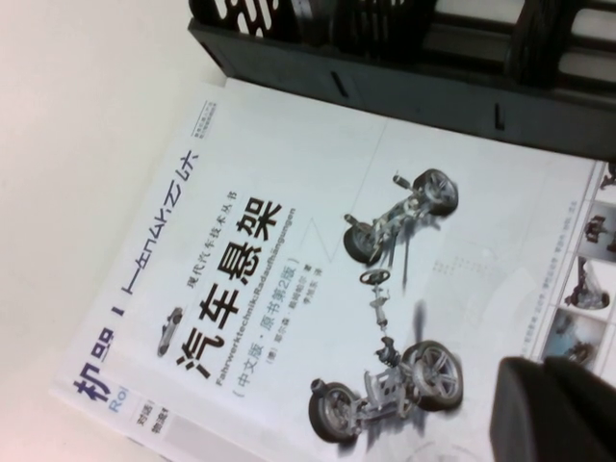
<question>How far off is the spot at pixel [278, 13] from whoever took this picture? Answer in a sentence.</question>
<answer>Seen from the camera, the spot at pixel [278, 13] lies at a depth of 0.374 meters.</answer>
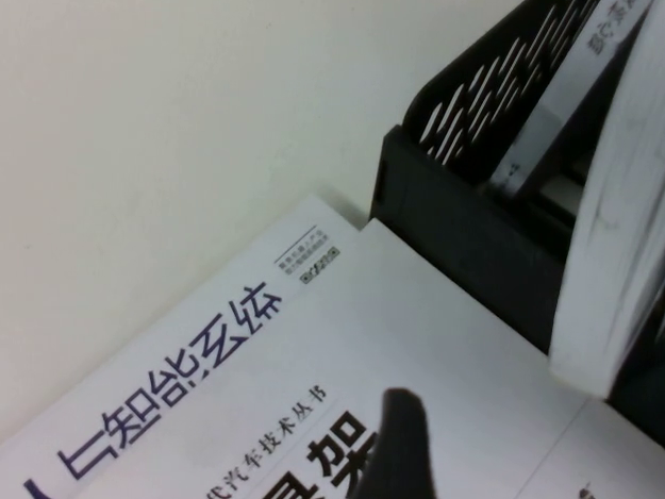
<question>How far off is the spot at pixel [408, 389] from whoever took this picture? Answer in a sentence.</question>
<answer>Seen from the camera, the spot at pixel [408, 389] lies at a depth of 0.226 meters.</answer>
